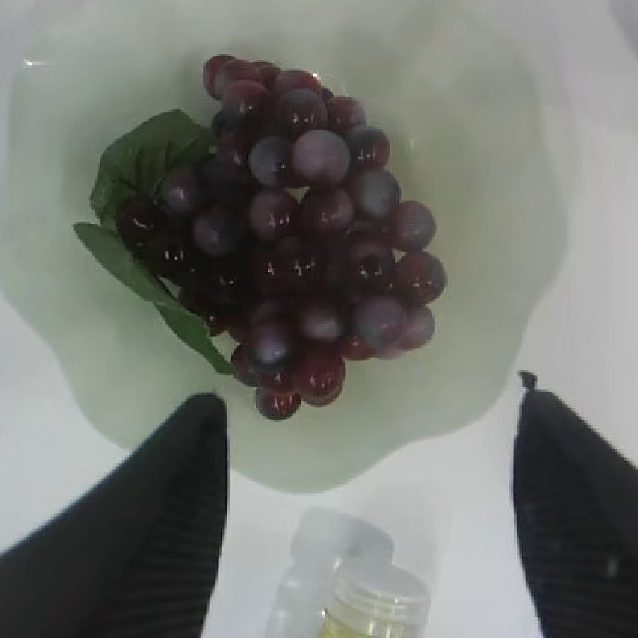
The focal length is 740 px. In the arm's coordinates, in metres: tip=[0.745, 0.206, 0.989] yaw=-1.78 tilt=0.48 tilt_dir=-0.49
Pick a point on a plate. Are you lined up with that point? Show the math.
Plate: at (336, 3)
Going straight down, the gripper lands at: (305, 372)
Offset right in the image ≈ 0.012 m
Offset up in the image ≈ 0.152 m
Image right, in the arm's axes = (cos(yaw), sin(yaw)) = (cos(-1.78), sin(-1.78)) = (-0.208, -0.978)
Image up, in the arm's axes = (-sin(yaw), cos(yaw)) = (0.978, -0.208)
Move = offset right * image right + offset up * image up = 0.012 * (-0.208, -0.978) + 0.152 * (0.978, -0.208) = (0.146, -0.043) m
Target = tip + move = (0.745, 0.206) + (0.146, -0.043) = (0.891, 0.163) m
Length of the move = sqrt(0.146^2 + (-0.043)^2) = 0.152 m
Lined up (within 0.02 m)? 0.152 >= 0.02, so no
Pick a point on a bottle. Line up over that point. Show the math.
Bottle: at (380, 600)
Going straight down, the gripper lands at: (305, 372)
Offset right in the image ≈ 0.032 m
Offset up in the image ≈ -0.087 m
Image right, in the arm's axes = (cos(yaw), sin(yaw)) = (cos(-1.78), sin(-1.78)) = (-0.208, -0.978)
Image up, in the arm's axes = (-sin(yaw), cos(yaw)) = (0.978, -0.208)
Move = offset right * image right + offset up * image up = 0.032 * (-0.208, -0.978) + (-0.087) * (0.978, -0.208) = (-0.092, -0.013) m
Target = tip + move = (0.745, 0.206) + (-0.092, -0.013) = (0.653, 0.193) m
Length of the move = sqrt((-0.092)^2 + (-0.013)^2) = 0.093 m
Lined up before moving (within 0.02 m)? 0.093 >= 0.02, so no
